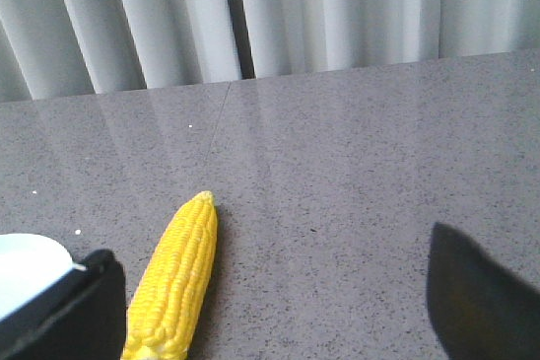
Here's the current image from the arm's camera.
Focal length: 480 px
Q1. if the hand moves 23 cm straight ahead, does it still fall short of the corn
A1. No

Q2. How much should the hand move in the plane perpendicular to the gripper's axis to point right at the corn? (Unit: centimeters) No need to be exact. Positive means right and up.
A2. [-7, -14]

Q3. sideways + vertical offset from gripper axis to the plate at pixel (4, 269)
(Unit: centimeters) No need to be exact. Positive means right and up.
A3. [-25, -19]

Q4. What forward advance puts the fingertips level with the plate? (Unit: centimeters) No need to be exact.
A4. 28

